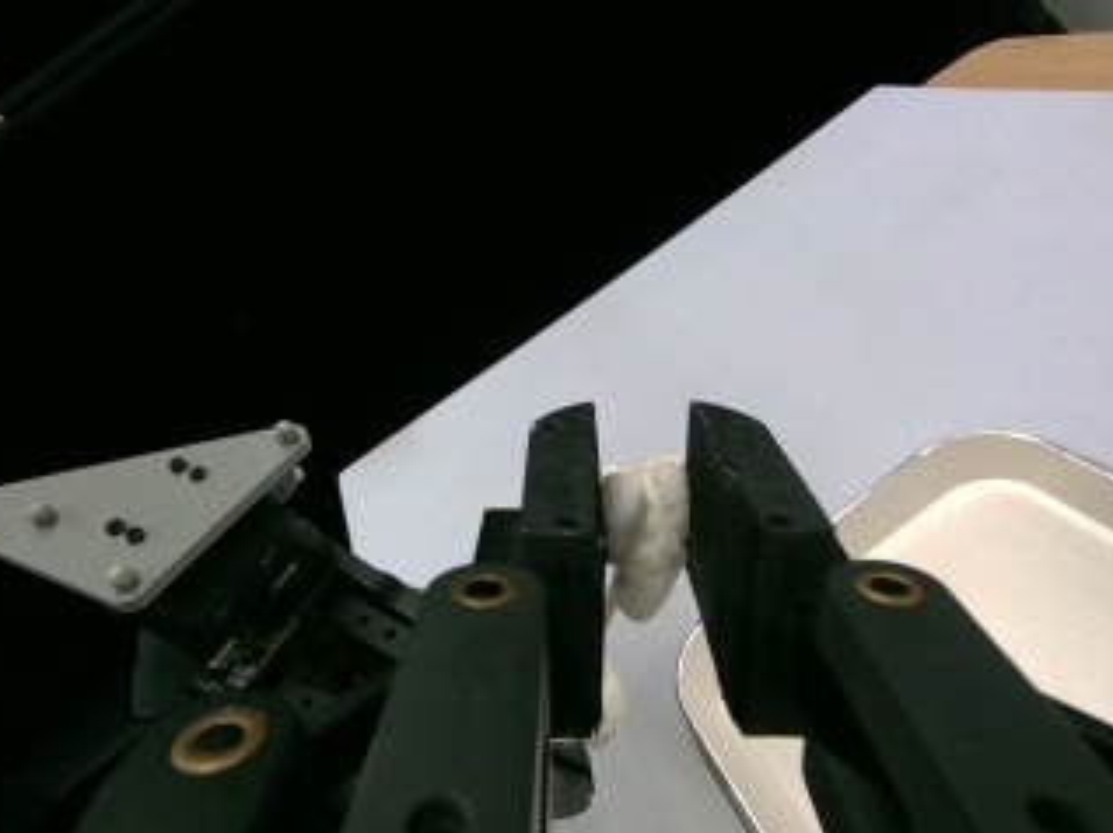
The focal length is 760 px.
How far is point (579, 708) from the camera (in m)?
0.077
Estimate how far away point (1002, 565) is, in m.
0.244
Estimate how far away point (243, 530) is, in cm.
20.1
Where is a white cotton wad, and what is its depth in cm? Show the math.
Position in the image: (645, 498)
Opposite edges: (645, 460), (645, 621)
Apparent size = 621 - 460 = 161 px
Physical size ~ 2.2 cm
Depth = focal length * physical size / apparent size = 760 * 2.2 / 161 = 10.4 cm
